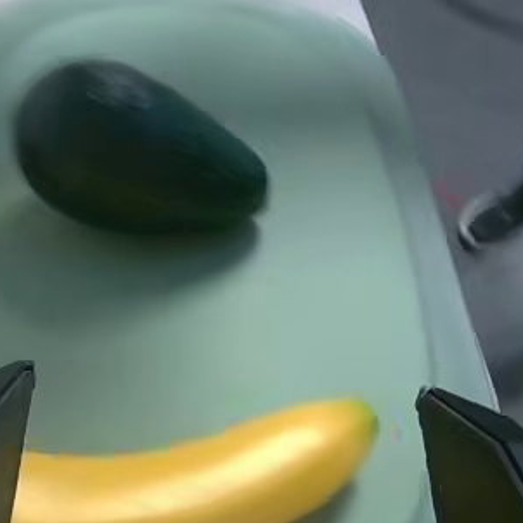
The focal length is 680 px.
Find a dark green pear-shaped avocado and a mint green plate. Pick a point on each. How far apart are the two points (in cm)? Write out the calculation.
Dark green pear-shaped avocado: pixel (113, 148), depth ≈ 22.0 cm
Mint green plate: pixel (160, 342), depth ≈ 23.2 cm
Gap in the image plane ≈ 6.4 cm
Depth gap = 23.2 − 22.0 = 1.2 cm
Distance = √(gap in the image plane² + depth gap²) = √(6.4² + 1.2²) = 6.5 cm
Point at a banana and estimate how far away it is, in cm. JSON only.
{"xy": [132, 516], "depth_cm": 16.7}
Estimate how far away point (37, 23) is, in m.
0.327
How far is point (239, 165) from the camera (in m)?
0.233
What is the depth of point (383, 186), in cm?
27.3
